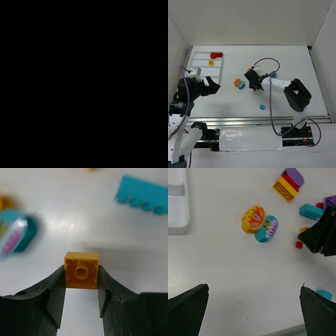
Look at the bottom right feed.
**Is it a move to the right to line the TCP up with the teal brick at (311, 211)?
(1) Yes
(2) No**
1

**How far away along the pointing direction is the teal brick at (311, 211) from the gripper fingertips?
(1) 0.573 metres
(2) 0.339 metres**
2

